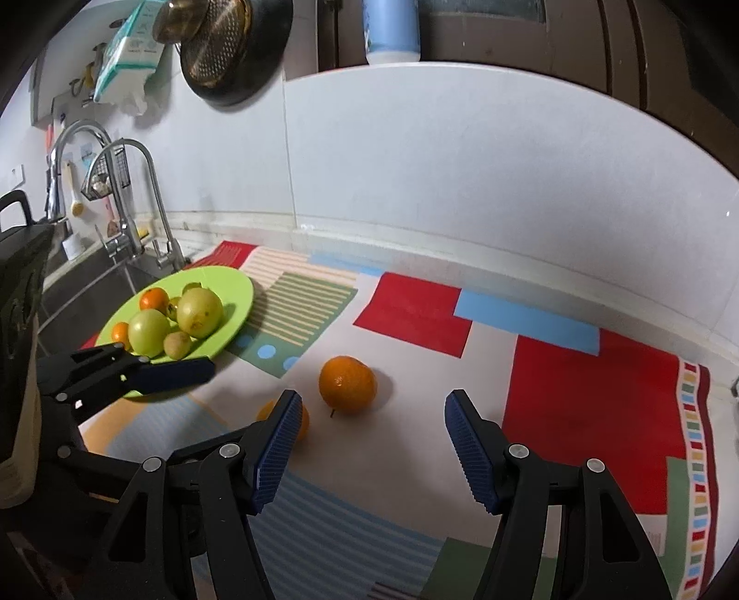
Q: From the camera's view, does putting your hand on the left side of the orange fruit near (347, 384) and pushing move the orange fruit near (347, 384) toward the green fruit near (198, 307)?
A: no
Q: Sweeping the gripper from the image's right edge toward its left edge, which object does it meet first, the orange fruit near (347, 384) or the green fruit near (198, 307)?
A: the orange fruit
